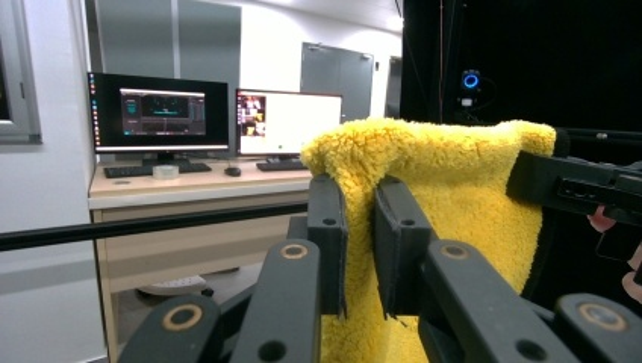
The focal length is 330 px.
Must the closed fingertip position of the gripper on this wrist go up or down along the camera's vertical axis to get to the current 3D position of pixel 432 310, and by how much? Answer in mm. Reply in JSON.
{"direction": "down", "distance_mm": 22}

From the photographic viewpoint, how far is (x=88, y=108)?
1397 mm

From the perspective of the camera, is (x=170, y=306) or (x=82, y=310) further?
(x=82, y=310)

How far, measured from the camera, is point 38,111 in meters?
1.012

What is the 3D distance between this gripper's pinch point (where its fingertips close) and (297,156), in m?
1.792

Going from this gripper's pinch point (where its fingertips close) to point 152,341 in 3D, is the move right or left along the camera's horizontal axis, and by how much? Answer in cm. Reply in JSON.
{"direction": "left", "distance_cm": 3.7}

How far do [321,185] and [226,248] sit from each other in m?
1.474

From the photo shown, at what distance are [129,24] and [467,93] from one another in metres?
1.658

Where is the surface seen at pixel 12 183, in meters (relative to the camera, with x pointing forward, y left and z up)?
(1.015, 0.960, -0.006)

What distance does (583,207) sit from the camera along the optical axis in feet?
0.498

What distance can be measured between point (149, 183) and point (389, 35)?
183.88 inches

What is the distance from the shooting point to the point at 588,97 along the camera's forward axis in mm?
1102

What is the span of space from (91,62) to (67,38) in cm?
66.3

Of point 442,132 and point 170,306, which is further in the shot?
point 442,132

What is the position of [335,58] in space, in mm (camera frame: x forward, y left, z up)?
(4565, -194, 1719)

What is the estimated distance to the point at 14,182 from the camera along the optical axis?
3.333 ft

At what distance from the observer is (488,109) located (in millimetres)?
1431

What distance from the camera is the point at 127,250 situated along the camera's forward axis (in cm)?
126.8

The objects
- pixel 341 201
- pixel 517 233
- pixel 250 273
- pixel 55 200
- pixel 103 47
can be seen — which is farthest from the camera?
pixel 250 273

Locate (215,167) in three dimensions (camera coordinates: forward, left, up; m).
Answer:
(1.628, 0.524, 0.072)

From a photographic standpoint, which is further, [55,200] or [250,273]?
[250,273]

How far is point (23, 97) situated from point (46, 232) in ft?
1.449

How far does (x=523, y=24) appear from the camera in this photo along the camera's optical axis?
4.137 ft

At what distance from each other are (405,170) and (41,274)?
1.432 m

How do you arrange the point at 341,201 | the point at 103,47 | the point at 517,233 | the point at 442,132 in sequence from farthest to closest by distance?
the point at 103,47
the point at 517,233
the point at 442,132
the point at 341,201

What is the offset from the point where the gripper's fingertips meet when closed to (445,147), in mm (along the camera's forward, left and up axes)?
(14, -39, 21)

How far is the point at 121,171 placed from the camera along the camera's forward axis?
1355mm
